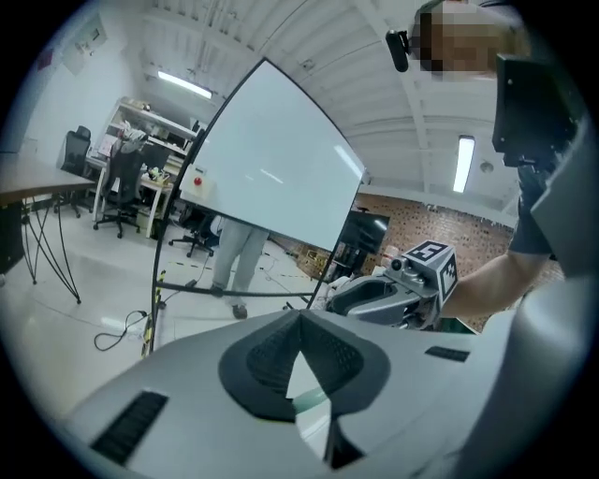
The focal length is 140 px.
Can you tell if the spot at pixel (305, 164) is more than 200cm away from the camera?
no
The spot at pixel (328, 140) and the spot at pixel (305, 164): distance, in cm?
about 32.8cm
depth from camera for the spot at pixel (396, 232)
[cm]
about 323.5cm
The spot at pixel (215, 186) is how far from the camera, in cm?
about 66.0cm
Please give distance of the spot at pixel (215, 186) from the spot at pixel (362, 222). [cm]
about 302.3cm
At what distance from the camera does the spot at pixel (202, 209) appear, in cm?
about 65.8cm
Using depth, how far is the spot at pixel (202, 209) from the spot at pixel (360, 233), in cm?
about 302.1cm
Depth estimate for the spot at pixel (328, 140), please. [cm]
about 102.7cm
